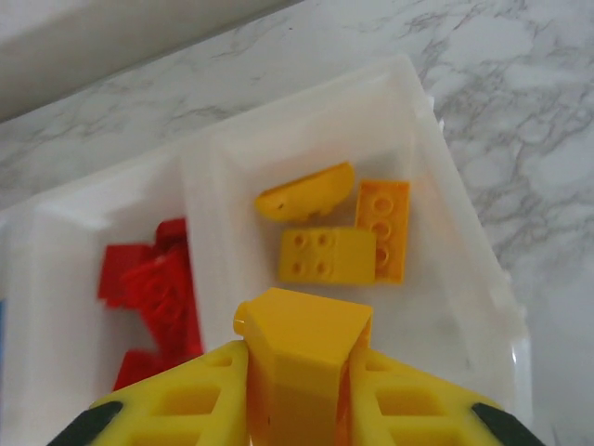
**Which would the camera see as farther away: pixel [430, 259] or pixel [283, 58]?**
pixel [283, 58]

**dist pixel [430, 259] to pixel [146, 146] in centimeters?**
25.0

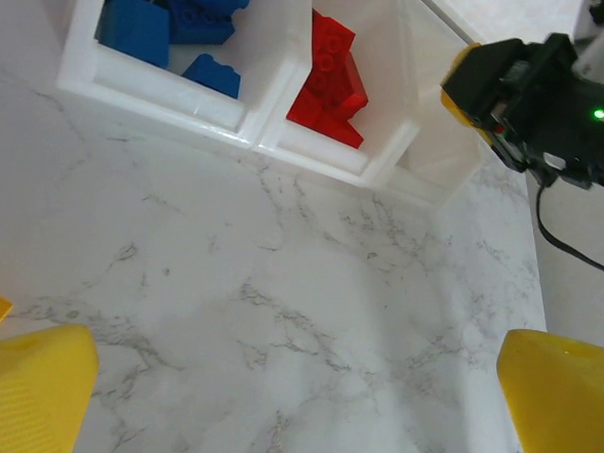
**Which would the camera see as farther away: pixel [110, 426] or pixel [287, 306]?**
pixel [287, 306]

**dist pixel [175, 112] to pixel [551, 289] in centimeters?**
68.0

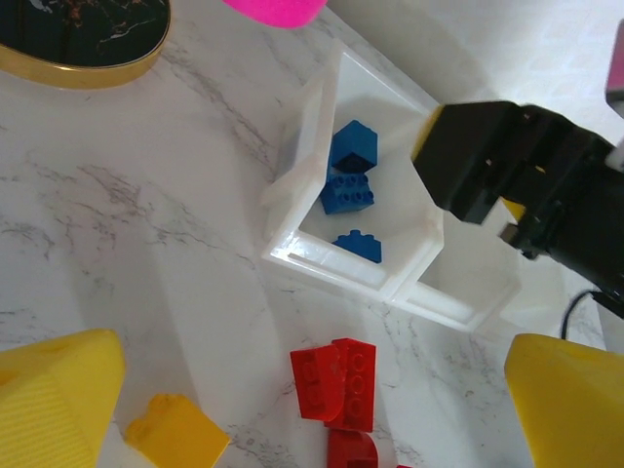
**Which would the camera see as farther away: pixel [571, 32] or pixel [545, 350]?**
pixel [571, 32]

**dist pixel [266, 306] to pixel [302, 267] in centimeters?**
4.1

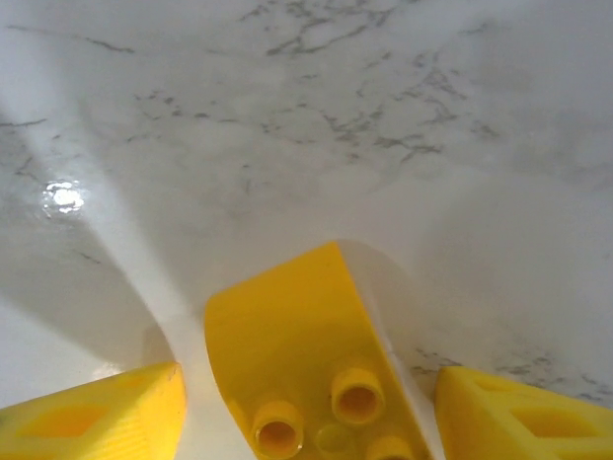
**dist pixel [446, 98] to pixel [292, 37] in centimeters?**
3.4

